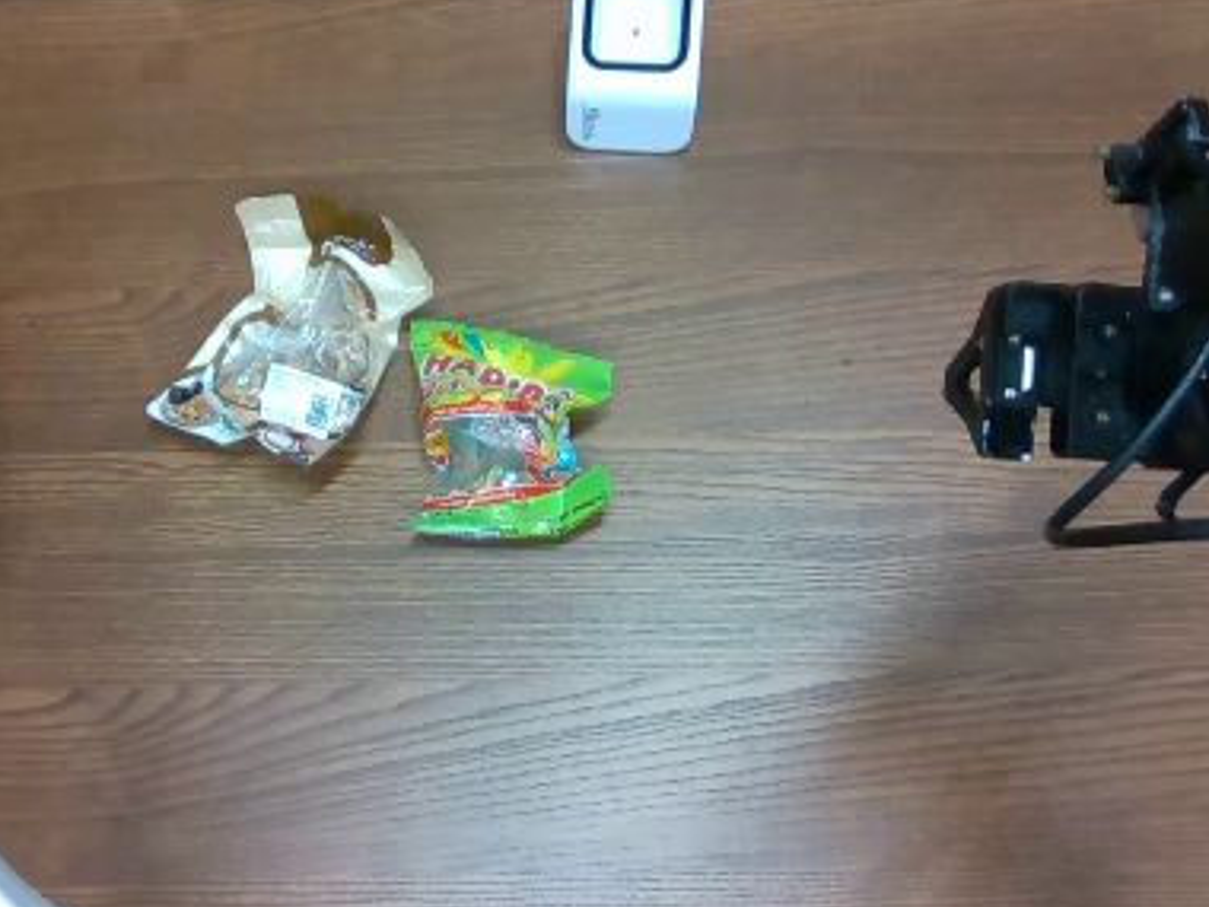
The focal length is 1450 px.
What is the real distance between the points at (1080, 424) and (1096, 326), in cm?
3.7
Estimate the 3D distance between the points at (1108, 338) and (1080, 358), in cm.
1.4
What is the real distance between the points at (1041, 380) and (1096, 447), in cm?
3.4
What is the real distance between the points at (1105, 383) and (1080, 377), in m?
0.01
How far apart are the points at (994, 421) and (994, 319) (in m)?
0.04
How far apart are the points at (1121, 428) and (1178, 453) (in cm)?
2.4
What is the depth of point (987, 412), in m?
0.56
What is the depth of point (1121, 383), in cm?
54.2
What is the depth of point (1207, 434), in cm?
51.2
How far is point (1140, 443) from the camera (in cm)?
54.4
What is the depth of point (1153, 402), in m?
0.53
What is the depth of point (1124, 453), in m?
0.54
